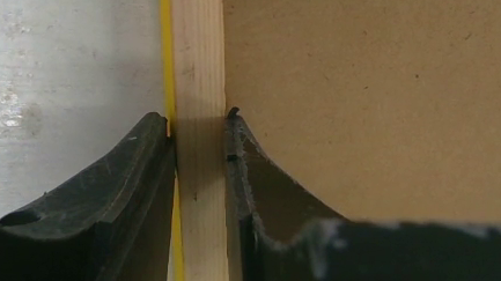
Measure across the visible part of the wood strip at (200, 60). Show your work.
True span ≈ 1.4 cm
Edge pixels: (173, 61), (223, 60)
Span in the image = sqrt((223 - 173)^2 + (61 - 60)^2) = 50 px
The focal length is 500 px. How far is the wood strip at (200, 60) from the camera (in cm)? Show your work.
Depth = focal length * true span / span in the image = 500 * 1.4 / 50 = 14.0 cm
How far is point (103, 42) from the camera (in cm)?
15.1
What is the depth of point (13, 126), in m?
0.15
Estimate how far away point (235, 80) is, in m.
0.15
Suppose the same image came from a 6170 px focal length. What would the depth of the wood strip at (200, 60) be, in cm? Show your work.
Depth = focal length * true span / span in the image = 6170 * 1.4 / 50 = 172.8 cm
